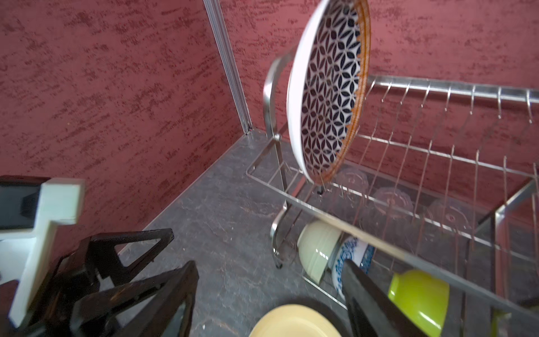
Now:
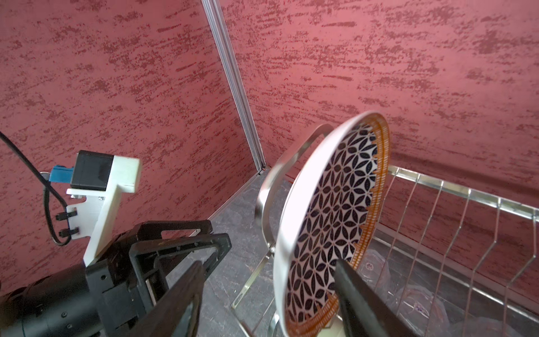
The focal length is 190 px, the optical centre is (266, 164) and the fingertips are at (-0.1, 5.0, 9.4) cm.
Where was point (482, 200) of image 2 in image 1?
[439, 88]
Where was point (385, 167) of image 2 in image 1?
[366, 70]
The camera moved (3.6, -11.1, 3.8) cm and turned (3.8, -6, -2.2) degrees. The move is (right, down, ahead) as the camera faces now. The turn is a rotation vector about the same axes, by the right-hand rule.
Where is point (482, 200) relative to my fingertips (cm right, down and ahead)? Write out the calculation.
Match in image 1: (439, 88)
Lens distortion: small, but non-square pixels can throw off triangulation
Depth by eye: about 20.9 cm
Right of the camera: about 24.0 cm
Down from the camera: about 3.8 cm
Offset = (right, down, depth) - fingertips = (24.0, 3.8, 20.9) - (-0.1, 5.0, 9.4) = (24.1, -1.2, 11.5) cm
Is that point where the fingertips would close? no
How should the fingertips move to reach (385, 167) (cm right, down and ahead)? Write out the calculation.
Match in image 1: (366, 70)
Lens distortion: small, but non-square pixels can throw off triangulation
Depth by eye: about 23.5 cm
Right of the camera = (x - centre x) * depth / focal length = (385 - 266) * 23.5 / 190 = 14.7 cm
Down from the camera = (y - centre y) * depth / focal length = (167 - 164) * 23.5 / 190 = 0.4 cm
Offset = (right, down, depth) - fingertips = (14.7, 0.4, 23.5) - (-0.1, 5.0, 9.4) = (14.8, -4.6, 14.1) cm
Is that point where the fingertips would close? no
